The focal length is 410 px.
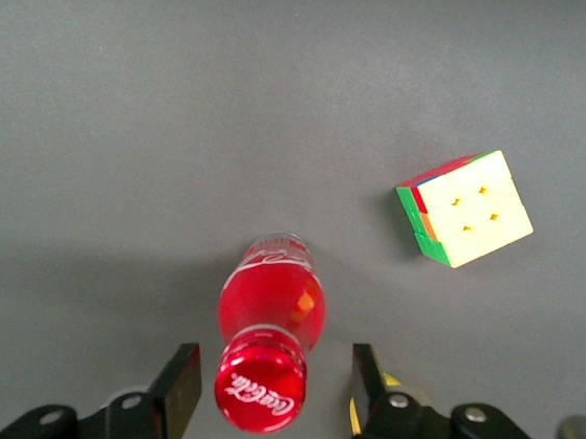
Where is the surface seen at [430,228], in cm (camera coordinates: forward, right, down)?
(23.3, 8.0, 0.6)

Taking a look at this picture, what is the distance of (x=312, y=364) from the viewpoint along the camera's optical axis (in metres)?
0.28

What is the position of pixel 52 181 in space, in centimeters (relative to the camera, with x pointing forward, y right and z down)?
(26.1, -15.5, -2.4)

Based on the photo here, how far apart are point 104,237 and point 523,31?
0.30 m

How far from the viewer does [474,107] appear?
262mm

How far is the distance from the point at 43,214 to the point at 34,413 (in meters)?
0.20

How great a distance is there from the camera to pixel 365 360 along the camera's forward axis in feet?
0.41

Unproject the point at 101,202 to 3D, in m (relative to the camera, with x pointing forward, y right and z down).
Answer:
(0.263, -0.125, -0.011)

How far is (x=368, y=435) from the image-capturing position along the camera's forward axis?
8.6 centimetres

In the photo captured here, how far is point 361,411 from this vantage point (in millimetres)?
118

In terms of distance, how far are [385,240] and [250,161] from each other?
10.3cm

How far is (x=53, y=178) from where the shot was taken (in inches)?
10.27

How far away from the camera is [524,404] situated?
280 mm

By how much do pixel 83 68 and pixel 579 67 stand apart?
31.9cm

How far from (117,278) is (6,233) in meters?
0.08

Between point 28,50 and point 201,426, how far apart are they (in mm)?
272

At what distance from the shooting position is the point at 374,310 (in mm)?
273

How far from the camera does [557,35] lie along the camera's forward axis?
0.849ft
